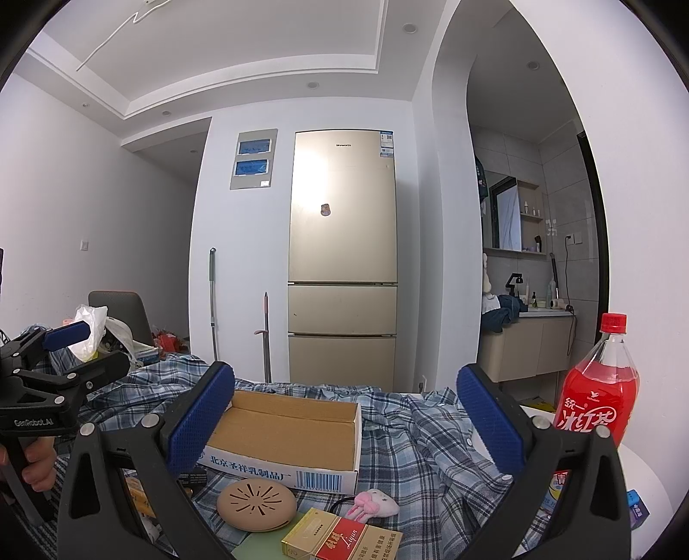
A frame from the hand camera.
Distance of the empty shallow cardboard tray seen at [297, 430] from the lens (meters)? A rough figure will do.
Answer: 0.37
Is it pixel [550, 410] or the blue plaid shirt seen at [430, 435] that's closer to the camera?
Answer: blue plaid shirt seen at [430, 435]
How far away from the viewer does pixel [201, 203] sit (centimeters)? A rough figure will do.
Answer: 177
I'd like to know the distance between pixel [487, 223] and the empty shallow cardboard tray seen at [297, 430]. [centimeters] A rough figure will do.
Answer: 198
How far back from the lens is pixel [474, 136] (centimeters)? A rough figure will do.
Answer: 172
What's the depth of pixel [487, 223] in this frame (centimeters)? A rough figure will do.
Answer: 178
